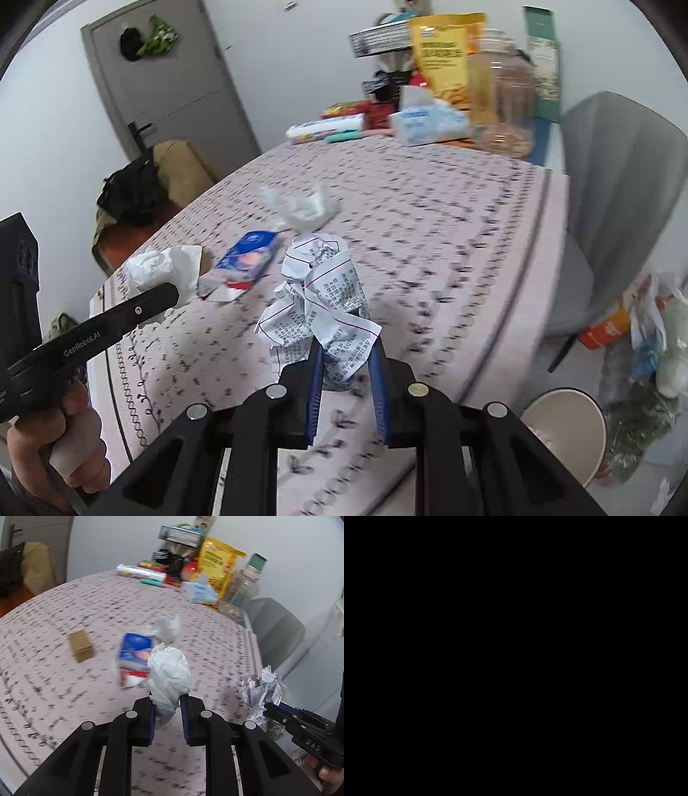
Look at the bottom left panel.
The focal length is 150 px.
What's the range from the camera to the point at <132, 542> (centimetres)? 85.8 cm
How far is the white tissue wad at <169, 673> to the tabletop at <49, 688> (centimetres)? 18.3 cm
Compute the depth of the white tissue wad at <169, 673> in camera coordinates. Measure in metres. 0.100 m
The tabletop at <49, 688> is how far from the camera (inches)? 5.9 in
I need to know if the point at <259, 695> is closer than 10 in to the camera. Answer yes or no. yes
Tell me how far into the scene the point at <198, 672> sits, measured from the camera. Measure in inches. 10.7 in
